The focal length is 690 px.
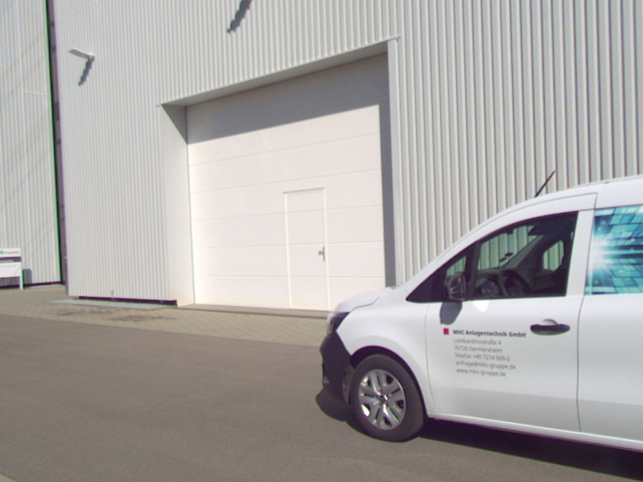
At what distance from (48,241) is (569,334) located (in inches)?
1017

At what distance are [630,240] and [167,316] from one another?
11299 mm

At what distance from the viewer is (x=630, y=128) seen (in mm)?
8398

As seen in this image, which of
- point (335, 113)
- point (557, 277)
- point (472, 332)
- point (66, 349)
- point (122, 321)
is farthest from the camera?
point (122, 321)

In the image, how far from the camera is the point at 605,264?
3.96m

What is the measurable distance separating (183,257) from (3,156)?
45.1 feet

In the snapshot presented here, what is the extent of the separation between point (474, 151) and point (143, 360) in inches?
211

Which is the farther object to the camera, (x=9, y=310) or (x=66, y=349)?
(x=9, y=310)

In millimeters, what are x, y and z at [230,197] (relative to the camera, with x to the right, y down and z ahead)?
(-1917, -885, 14720)

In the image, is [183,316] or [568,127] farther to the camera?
[183,316]

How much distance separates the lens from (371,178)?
39.5ft

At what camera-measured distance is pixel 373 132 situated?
39.3 ft

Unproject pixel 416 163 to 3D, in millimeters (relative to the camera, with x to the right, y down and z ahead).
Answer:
(1451, -1163, 10581)

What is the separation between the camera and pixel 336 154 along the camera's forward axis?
41.3 feet

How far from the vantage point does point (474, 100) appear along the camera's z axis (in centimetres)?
984

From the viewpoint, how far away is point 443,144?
10267mm

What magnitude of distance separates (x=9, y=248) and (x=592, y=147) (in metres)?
22.7

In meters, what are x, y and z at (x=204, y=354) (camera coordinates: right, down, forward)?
(-1.55, 1.48, 9.23)

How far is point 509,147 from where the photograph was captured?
9508 millimetres

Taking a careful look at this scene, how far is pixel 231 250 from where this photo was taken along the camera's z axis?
581 inches

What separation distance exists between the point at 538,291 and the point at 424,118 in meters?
6.62

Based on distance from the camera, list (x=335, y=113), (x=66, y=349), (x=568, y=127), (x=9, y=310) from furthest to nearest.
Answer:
1. (x=9, y=310)
2. (x=335, y=113)
3. (x=66, y=349)
4. (x=568, y=127)

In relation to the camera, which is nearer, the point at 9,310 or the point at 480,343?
the point at 480,343
